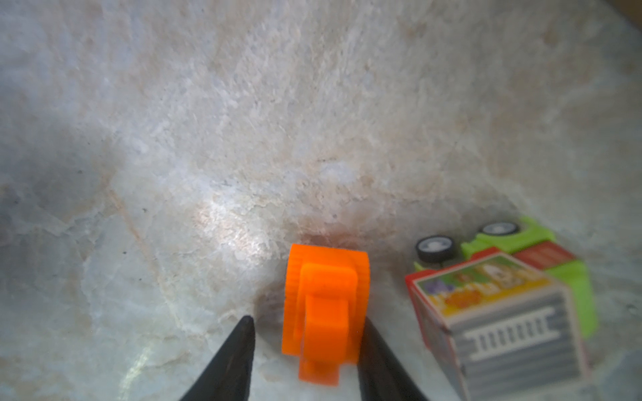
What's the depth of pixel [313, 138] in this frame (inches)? 3.4 inches
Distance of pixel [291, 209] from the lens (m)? 0.091 meters
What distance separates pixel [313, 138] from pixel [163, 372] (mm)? 127 millimeters
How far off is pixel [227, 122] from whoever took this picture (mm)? 88 millimeters
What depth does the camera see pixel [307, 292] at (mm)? 71 millimeters
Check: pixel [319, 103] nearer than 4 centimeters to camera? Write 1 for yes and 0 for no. 0
